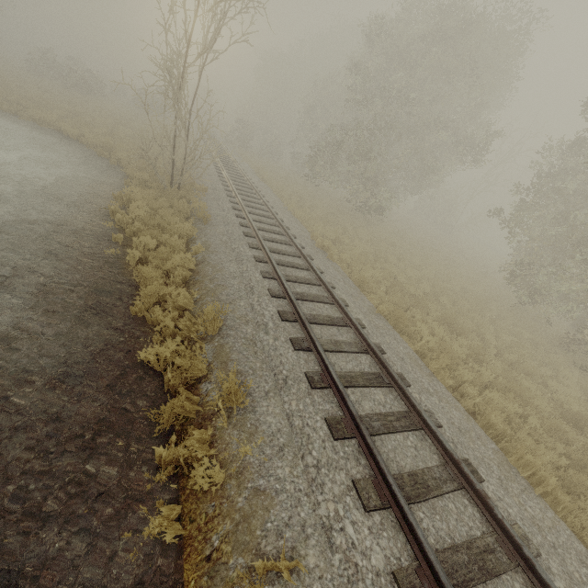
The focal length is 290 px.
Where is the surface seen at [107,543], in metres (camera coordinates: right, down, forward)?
(-2.09, 2.81, 3.31)

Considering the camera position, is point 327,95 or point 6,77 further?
point 327,95

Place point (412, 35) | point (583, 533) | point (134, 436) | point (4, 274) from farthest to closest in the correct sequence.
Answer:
1. point (412, 35)
2. point (4, 274)
3. point (583, 533)
4. point (134, 436)

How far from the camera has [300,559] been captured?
329 centimetres

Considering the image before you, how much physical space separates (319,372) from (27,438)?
4438 mm

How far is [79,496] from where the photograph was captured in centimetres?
356

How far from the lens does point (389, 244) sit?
19.2 m

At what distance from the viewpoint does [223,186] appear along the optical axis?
16.1 m

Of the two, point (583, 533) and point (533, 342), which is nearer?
point (583, 533)

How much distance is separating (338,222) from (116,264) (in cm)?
1478

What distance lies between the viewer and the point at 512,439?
6691 millimetres

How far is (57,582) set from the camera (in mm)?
2957

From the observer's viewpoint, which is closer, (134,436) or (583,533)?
(134,436)

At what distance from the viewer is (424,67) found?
18.7 m

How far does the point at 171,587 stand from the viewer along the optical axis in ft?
10.4

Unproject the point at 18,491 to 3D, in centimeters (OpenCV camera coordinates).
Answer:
(-320, 230, 342)

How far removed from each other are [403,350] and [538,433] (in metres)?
3.77

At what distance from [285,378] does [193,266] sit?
4.57 meters

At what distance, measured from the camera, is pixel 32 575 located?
2.94 m

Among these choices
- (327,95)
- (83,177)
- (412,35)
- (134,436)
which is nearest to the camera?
(134,436)

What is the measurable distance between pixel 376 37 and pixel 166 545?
23.7 meters

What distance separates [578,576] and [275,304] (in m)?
6.75
